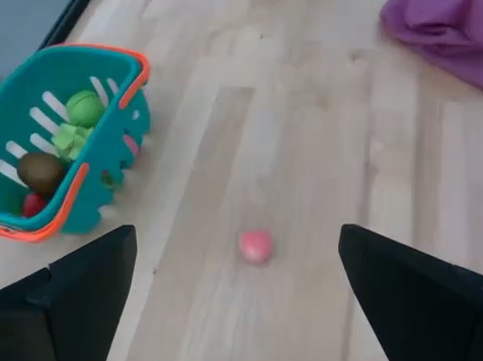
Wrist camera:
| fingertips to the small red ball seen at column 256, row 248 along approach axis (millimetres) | 175 |
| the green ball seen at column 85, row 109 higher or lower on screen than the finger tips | higher |
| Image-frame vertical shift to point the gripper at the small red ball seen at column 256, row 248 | down |
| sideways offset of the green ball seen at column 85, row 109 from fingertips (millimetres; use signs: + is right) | -170 |
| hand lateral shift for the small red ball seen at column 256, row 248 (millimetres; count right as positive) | 32 |
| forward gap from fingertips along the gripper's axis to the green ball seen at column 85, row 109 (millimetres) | 325 |
